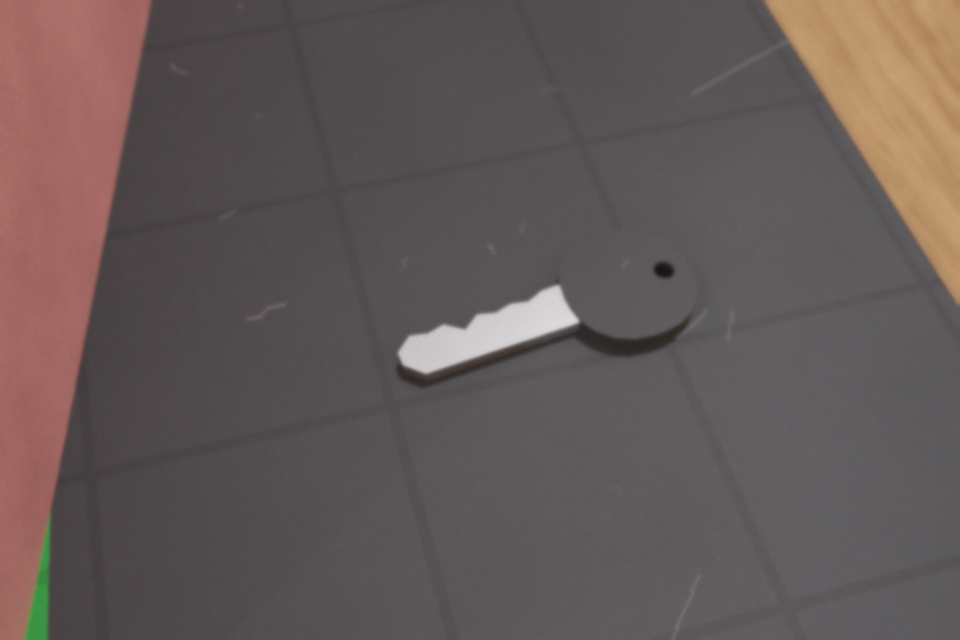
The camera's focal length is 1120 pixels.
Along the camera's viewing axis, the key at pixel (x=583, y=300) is twenty centimetres out.
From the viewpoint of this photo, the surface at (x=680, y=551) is eighteen centimetres away.
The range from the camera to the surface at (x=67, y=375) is nineteen centimetres.
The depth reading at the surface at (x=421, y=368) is nineteen centimetres.
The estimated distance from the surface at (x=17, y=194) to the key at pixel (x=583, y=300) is ten centimetres.
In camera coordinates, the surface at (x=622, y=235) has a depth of twenty-one centimetres.
